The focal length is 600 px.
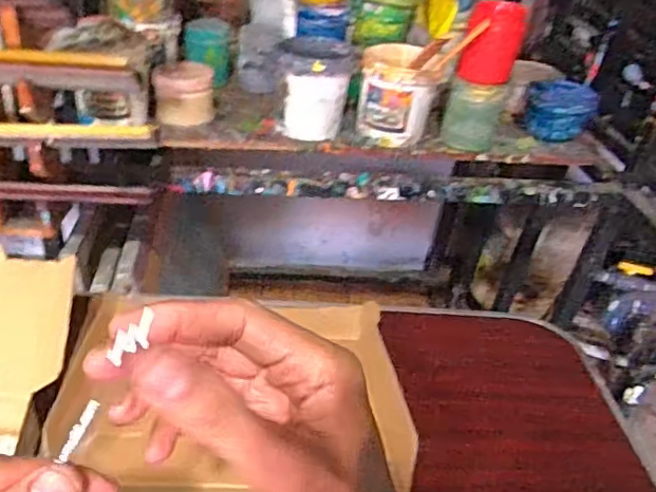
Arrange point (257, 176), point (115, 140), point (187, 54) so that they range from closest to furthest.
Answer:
point (115, 140) → point (257, 176) → point (187, 54)

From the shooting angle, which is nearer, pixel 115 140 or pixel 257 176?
pixel 115 140

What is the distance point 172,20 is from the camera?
992 millimetres

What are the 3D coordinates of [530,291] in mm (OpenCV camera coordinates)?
(420, 105, 1334)

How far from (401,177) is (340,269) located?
82.3 centimetres

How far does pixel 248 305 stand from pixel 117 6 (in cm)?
87.3

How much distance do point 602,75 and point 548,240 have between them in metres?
0.359

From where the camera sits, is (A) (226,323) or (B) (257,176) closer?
(A) (226,323)

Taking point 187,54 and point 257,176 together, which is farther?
point 187,54

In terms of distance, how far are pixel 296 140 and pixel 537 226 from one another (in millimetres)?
590

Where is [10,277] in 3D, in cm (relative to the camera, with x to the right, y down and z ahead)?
(-32.5, 3.2, 57.7)

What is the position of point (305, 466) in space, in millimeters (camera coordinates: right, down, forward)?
(-8, 74, 194)

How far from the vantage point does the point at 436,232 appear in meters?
1.740

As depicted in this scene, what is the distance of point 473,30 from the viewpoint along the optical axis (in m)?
0.905

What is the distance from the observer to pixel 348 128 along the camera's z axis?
105.0 cm

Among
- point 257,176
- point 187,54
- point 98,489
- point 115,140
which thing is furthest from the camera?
point 187,54

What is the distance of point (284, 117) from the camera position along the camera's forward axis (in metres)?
0.970

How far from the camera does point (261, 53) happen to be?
108.0 centimetres

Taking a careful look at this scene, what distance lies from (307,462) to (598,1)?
1143 millimetres

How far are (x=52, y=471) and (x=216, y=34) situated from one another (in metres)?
0.980

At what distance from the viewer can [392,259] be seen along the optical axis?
174.7cm

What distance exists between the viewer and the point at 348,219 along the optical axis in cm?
169.4

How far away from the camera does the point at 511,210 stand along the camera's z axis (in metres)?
1.352
